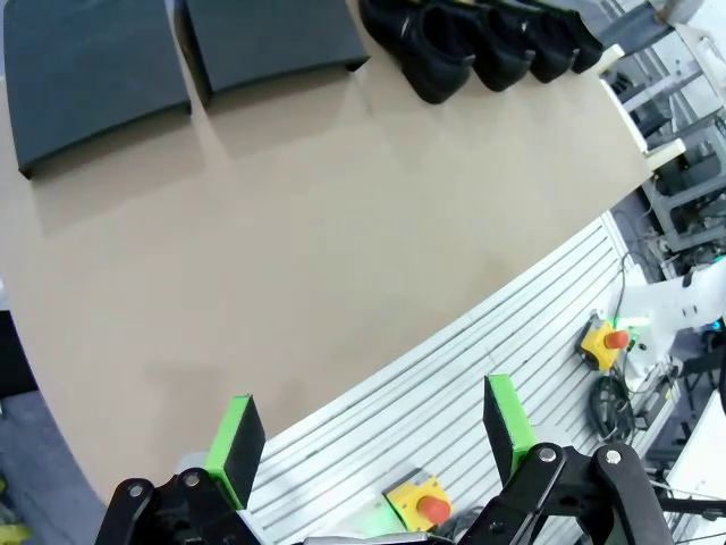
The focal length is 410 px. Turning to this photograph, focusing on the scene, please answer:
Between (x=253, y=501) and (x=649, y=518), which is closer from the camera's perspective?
(x=649, y=518)

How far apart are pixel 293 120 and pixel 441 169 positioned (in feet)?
0.72

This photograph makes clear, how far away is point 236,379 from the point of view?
420 millimetres

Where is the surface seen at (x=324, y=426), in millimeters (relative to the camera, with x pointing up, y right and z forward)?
(-215, -58, 578)

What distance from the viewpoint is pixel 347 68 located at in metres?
0.54

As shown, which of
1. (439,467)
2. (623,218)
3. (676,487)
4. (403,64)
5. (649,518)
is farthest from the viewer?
(623,218)

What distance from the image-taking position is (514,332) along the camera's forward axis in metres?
0.72

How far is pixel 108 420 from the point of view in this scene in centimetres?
36.1

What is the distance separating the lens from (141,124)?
43.3 cm

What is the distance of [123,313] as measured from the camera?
0.39 m

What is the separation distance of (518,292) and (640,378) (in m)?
0.42

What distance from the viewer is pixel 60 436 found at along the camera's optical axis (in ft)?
3.11

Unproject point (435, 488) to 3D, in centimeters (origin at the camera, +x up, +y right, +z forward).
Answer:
(-31.0, 10.5, 55.3)

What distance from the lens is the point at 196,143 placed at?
1.489 ft

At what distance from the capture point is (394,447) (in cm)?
60.4

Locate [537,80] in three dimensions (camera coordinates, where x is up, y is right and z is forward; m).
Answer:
(0.396, 0.343, 0.705)

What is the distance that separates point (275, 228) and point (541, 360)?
560mm

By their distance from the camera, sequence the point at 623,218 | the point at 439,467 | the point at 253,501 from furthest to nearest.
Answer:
1. the point at 623,218
2. the point at 439,467
3. the point at 253,501

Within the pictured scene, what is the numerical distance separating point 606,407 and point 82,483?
143.5 centimetres

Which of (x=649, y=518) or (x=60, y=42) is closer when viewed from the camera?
(x=649, y=518)

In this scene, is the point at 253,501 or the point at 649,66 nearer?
the point at 253,501

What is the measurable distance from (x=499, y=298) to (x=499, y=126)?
0.998 ft

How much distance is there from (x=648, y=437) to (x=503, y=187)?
736mm
